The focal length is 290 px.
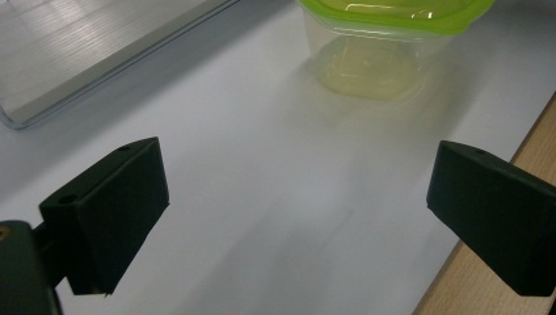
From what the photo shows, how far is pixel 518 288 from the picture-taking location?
0.208ft

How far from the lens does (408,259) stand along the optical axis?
0.13m

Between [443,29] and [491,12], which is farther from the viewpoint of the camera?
[491,12]

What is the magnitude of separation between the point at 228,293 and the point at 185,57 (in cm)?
17.4

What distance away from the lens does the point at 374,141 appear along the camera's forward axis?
0.17m

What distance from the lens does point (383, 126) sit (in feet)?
0.56

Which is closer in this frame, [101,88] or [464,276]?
[464,276]

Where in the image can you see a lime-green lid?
(391, 15)

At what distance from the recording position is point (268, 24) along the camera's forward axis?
0.777 feet

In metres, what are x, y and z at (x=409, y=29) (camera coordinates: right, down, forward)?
(0.058, -0.057, 0.125)

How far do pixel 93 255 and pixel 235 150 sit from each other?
0.11 m

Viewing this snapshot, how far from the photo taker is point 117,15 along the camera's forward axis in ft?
0.76

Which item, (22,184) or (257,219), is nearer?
(257,219)

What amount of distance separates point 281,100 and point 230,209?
0.08 metres

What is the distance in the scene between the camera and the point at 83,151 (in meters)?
0.17

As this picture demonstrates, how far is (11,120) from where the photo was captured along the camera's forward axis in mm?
178

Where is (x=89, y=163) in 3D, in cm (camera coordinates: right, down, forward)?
(-11.3, 0.3, 16.9)

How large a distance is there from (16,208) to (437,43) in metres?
0.29
